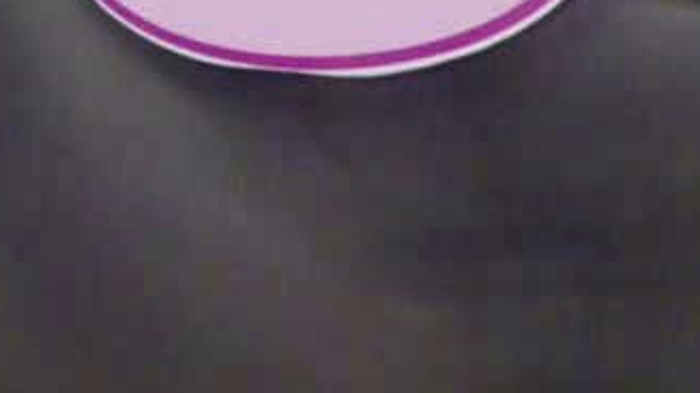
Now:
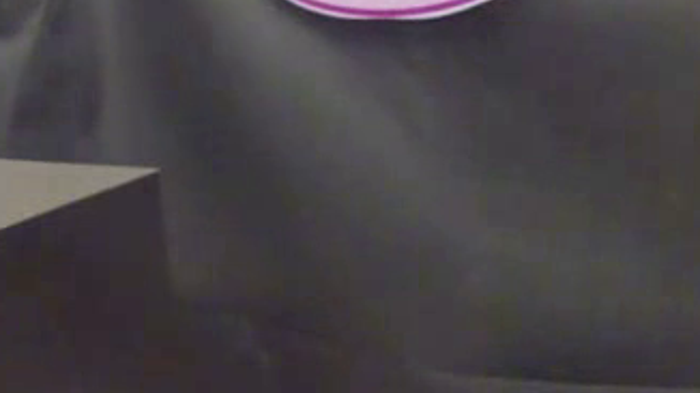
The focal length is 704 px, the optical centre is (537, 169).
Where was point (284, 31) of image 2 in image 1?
[120, 78]
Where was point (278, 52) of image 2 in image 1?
[109, 113]
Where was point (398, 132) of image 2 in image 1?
[312, 259]
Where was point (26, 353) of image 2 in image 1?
out of view
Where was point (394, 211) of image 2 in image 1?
[311, 370]
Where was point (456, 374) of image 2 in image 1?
out of view
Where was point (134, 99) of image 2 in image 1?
out of view
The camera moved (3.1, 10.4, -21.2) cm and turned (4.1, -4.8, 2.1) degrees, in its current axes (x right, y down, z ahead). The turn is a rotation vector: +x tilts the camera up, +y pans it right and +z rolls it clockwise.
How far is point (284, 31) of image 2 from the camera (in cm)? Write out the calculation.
Same point in image 1: (120, 78)
Lens distortion: too large to triangulate
Estimated depth ~ 51.0 cm
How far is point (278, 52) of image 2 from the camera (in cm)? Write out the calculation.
Same point in image 1: (109, 113)
Lens distortion: too large to triangulate
Estimated depth ~ 51.5 cm
